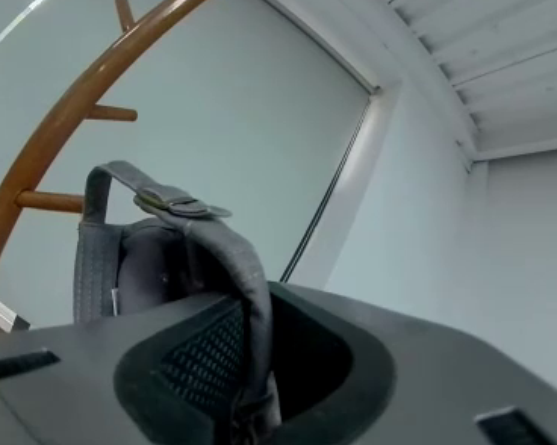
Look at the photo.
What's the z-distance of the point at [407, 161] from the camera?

Roughly 1231 mm from the viewpoint.

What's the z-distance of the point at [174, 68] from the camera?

Roughly 825 mm from the viewpoint.

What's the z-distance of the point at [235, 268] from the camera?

Roughly 95 mm from the viewpoint.

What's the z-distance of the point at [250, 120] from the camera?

Roughly 1022 mm from the viewpoint.

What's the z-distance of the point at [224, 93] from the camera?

Roughly 948 mm from the viewpoint.

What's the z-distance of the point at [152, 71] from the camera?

Roughly 781 mm from the viewpoint.

